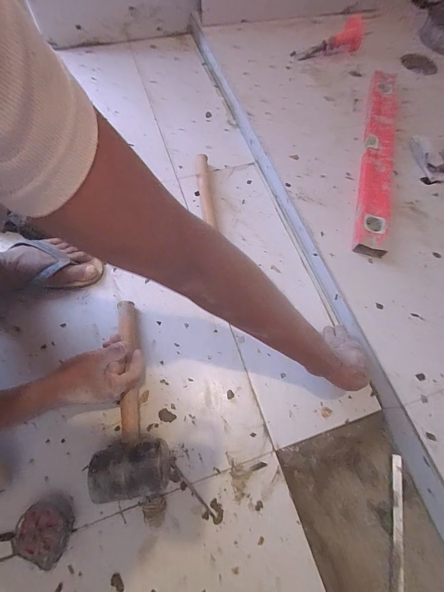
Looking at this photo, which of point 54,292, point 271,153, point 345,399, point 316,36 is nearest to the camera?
point 345,399

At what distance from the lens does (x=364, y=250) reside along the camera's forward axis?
1.774 ft

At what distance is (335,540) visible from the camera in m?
0.429

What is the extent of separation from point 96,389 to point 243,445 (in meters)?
0.242

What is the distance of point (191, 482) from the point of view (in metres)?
0.434

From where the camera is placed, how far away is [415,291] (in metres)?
0.520

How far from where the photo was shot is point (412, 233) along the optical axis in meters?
0.565

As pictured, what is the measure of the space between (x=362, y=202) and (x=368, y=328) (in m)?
0.263

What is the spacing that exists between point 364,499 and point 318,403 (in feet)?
0.499

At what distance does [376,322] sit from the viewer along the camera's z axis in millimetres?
492

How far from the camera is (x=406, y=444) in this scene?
0.450 metres

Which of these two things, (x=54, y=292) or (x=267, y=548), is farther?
(x=54, y=292)

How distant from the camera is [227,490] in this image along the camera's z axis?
17.01 inches

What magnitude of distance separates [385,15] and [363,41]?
222 mm

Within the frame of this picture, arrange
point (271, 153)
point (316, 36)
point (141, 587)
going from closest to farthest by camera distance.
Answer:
point (141, 587)
point (271, 153)
point (316, 36)

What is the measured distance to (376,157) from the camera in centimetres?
62.9

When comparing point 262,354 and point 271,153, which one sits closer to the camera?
point 262,354

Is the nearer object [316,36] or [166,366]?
[166,366]

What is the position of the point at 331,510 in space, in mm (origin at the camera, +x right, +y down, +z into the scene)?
(170, 332, 445)

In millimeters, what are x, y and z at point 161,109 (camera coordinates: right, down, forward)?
(-170, -524, 806)

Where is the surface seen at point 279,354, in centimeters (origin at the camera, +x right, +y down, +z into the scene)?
(10.3, 10.6, 51.7)

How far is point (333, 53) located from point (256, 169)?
458 millimetres

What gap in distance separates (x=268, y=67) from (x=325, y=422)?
2.883ft
